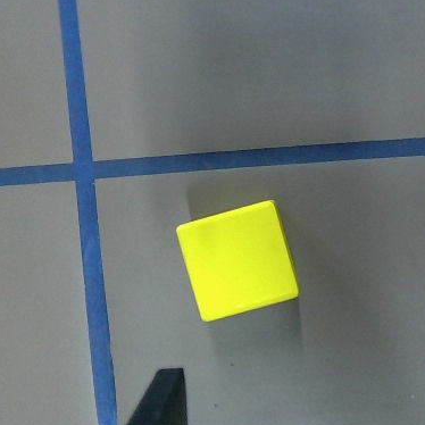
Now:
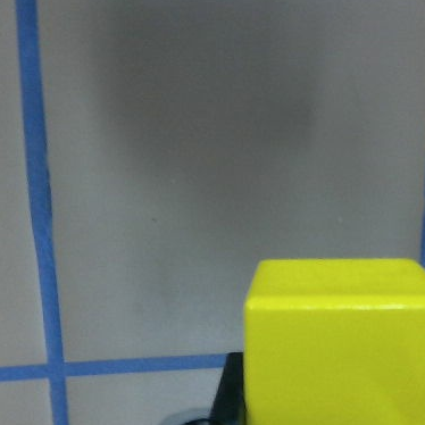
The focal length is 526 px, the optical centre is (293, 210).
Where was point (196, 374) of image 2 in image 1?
out of view
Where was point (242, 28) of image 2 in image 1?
[291, 206]
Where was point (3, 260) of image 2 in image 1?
out of view
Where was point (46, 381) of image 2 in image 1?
out of view
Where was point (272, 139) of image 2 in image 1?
[327, 311]
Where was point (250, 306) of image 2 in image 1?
moved
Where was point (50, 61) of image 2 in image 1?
[109, 253]
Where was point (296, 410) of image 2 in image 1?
out of view
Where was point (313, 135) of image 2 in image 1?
[369, 305]
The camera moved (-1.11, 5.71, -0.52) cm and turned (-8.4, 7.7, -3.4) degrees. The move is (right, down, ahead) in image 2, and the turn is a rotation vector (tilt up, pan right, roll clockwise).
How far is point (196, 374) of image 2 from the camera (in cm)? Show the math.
Match in image 1: out of view, so can't triangulate
Depth ≈ 34.0 cm
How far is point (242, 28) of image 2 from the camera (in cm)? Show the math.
Match in image 1: (291, 206)
Lens distortion: small
With the camera's turn undone = (291, 206) rotated by (8.4, -7.7, 3.4) degrees = (222, 125)
Disparity in y = 125 - 28 = 97 px
Pixels from centre = 125 - 210 = -85 px
Depth = (focal length × move down - pixels from centre × move ahead) / disparity = (526 × 5.71 - (-85) × (-0.52)) / 97 = (3003.46 - 44.2) / 97 = 2959.26 / 97 = 30.5 cm
